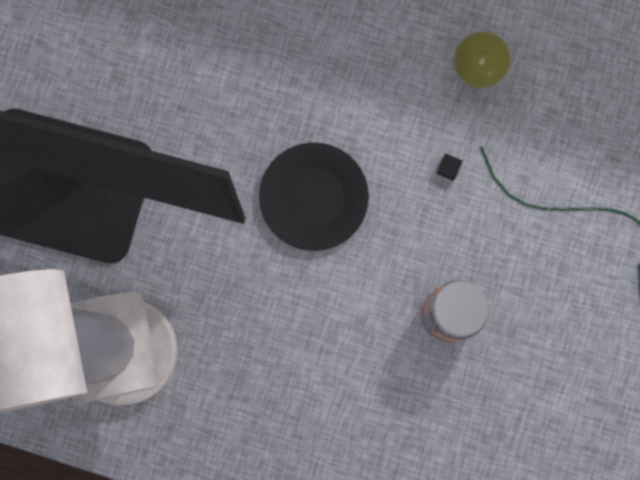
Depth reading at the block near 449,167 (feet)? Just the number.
5.2
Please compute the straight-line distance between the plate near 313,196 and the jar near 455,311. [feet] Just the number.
0.9
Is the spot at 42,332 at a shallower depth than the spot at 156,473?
yes
